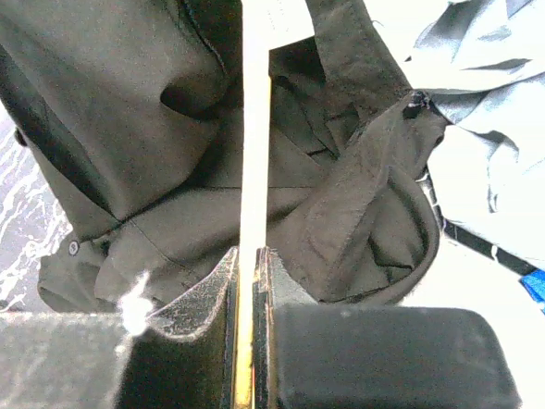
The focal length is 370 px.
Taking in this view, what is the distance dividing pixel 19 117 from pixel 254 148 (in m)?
0.143

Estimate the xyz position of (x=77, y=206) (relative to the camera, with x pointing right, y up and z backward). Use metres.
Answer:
(-0.129, -0.002, -0.238)

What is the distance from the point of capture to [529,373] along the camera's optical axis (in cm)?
22.1

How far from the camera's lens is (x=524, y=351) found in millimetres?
226

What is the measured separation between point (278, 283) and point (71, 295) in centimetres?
32.1

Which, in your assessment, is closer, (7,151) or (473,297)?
(473,297)

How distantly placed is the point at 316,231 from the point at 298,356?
0.191 meters

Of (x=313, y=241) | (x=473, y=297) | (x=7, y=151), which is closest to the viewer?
(x=313, y=241)

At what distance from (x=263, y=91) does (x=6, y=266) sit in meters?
0.442

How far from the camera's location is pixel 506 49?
0.844 ft

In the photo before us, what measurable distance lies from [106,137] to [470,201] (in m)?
0.238

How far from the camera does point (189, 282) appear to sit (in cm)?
26.0

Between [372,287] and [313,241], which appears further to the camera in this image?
[372,287]

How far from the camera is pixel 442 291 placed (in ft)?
0.834

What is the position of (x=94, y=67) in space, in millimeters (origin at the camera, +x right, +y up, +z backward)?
(-77, 60, -157)

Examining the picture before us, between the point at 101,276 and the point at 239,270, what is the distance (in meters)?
0.213

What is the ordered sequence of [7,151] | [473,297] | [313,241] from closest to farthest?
[313,241]
[473,297]
[7,151]

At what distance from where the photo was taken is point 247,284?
11.2 centimetres

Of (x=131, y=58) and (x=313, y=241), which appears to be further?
(x=313, y=241)

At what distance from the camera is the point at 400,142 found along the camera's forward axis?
271 mm

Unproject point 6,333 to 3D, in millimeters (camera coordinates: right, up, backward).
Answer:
(-25, -12, -33)

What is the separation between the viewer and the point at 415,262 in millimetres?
238

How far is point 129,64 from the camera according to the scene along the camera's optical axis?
0.531 feet
